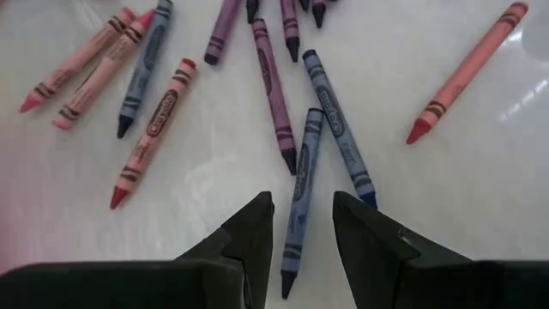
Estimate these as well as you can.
Suppose the purple crayon at (x=273, y=87) stays put and the pink-red crayon at (x=109, y=33) is blown toward it. Would the pink-red crayon at (x=109, y=33) drift to the right in the photo? yes
In top-left-origin pixel coordinates, would checking whether the y of the purple crayon at (x=273, y=87) exceeds the y of the pink-red crayon at (x=109, y=33) return true? yes
In a horizontally flipped copy of this photo, which side would the purple crayon at (x=273, y=87) be on compared with the pink-red crayon at (x=109, y=33), left or right? left
If the robot must leave behind whichever item appears nearer the top of the photo, which of the pink-red crayon at (x=109, y=33) or the purple crayon at (x=273, y=87) does it take? the purple crayon
